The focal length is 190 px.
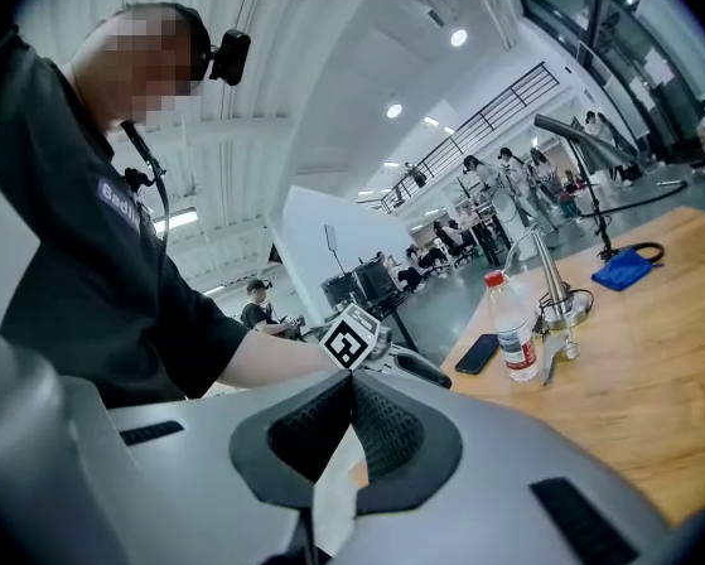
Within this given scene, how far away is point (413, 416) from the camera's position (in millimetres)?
60

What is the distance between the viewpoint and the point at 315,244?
3.29 meters

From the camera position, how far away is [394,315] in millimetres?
1686

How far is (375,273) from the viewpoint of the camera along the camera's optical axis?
3.66 meters

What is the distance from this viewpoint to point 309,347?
0.31m

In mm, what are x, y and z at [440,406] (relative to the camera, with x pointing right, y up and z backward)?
(35, -50, -65)

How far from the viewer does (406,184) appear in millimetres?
5013

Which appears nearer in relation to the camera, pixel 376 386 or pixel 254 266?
pixel 376 386

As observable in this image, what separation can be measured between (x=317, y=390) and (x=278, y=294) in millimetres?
4584

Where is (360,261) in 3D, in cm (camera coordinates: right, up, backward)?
(14.6, 40.6, -367.5)

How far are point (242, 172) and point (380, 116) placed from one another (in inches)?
89.99

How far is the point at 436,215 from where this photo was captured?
4.83m

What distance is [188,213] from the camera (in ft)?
5.47

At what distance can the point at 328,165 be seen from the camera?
3.14 meters

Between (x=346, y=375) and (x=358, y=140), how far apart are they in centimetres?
371.1

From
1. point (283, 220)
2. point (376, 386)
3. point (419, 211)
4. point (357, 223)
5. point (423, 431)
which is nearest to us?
point (423, 431)

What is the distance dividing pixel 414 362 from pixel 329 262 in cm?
313.6

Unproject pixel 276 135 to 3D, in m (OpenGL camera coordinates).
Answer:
(-0.806, 1.551, -1.646)

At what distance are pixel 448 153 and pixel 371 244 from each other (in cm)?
357.5

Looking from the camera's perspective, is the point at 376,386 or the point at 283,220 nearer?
the point at 376,386

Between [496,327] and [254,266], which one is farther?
[254,266]

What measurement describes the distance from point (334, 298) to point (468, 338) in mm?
2696

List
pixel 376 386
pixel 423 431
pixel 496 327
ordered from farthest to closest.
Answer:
pixel 496 327 > pixel 376 386 > pixel 423 431
